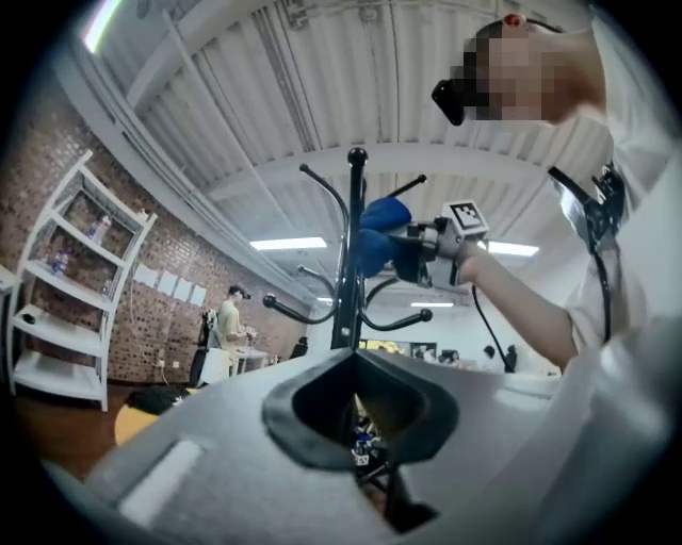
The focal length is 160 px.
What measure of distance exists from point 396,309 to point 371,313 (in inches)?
30.21

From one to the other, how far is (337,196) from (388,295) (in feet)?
15.117

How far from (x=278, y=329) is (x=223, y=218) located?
120.14 inches

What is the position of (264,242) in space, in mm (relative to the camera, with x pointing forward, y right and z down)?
(1980, -1092, -373)

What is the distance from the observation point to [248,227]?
262.8 centimetres

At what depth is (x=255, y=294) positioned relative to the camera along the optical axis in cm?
316.9

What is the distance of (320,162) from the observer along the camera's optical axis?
1.279m

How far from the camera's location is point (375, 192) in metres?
1.768

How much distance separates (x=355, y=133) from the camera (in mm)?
1184

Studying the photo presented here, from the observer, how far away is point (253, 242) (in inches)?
79.89

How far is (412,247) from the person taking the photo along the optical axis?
241 millimetres

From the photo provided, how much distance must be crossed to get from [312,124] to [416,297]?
15.004 feet

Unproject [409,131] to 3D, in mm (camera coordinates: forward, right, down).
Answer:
(1095, 548, -1220)

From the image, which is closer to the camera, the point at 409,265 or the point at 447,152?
the point at 409,265

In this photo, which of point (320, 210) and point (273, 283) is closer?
point (320, 210)

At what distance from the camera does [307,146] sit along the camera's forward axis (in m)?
1.324

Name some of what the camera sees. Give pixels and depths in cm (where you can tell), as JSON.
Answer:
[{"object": "cloth", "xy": [376, 233], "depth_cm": 23.0}, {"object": "pole", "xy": [345, 278]}]

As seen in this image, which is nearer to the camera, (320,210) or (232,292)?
(232,292)
